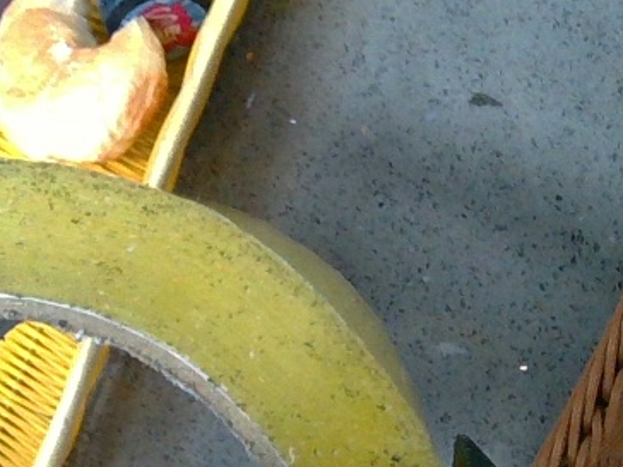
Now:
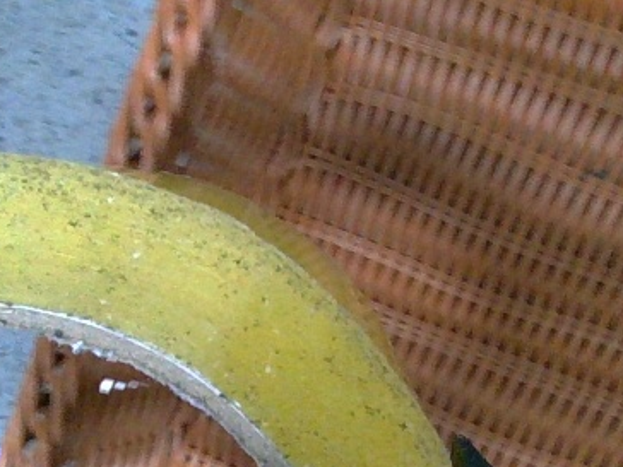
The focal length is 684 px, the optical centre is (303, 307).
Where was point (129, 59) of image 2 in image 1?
[554, 220]
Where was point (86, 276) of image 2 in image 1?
moved
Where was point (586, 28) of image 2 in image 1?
out of view
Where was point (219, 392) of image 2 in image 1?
moved
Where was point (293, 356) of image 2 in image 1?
moved
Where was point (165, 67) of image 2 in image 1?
out of view
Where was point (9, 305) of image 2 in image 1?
moved
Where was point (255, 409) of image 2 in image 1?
moved
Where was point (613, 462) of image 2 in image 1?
out of view
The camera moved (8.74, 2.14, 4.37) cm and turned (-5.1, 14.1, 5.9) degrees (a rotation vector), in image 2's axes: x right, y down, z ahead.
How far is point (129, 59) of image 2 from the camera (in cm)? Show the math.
Match in image 1: (554, 220)
Lens distortion: small
Corrected for the turn = (554, 220) rotated by (5.1, -14.1, -5.9) degrees = (365, 148)
Parallax in x = 365 − 129 = 236 px
Pixels from centre = 365 − 303 = 62 px
Depth = (focal length × move right − pixels from centre × move ahead) ÷ parallax = (684 × 8.74 − 62 × 4.37) ÷ 236 = (5978.16 − 270.94) ÷ 236 = 5707.22 ÷ 236 = 24.2 cm
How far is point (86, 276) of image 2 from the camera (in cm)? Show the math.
Match in image 1: it moved, so can't triangulate
Estimated depth ≈ 6.7 cm
